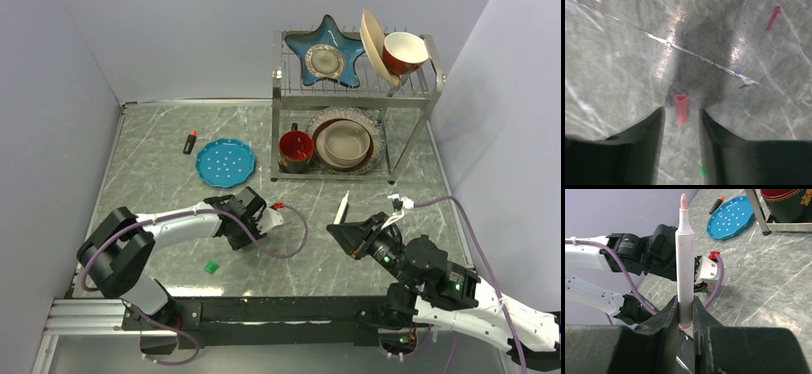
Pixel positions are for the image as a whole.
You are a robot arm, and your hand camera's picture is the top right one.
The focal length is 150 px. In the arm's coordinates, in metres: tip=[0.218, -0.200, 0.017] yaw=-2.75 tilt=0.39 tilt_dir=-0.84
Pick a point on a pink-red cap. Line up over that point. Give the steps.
Pink-red cap: pixel (681, 106)
Spot straight below the gripper: (682, 109)
Error right in the picture ≈ -0.001 m
Error up in the picture ≈ 0.004 m
Picture right, in the arm's axes = (cos(yaw), sin(yaw)) = (cos(-2.75), sin(-2.75)) = (-0.924, -0.382)
Picture up, in the arm's axes = (-sin(yaw), cos(yaw)) = (0.382, -0.924)
Move = error right · picture right + error up · picture up = -0.001 · (-0.924, -0.382) + 0.004 · (0.382, -0.924) = (0.002, -0.003) m
Target = tip + move = (0.218, -0.200) + (0.002, -0.003) = (0.220, -0.203) m
Distance to move = √(0.002² + (-0.003)²) = 0.004 m
Lined up before moving (within 0.02 m)? 0.004 < 0.02, so yes
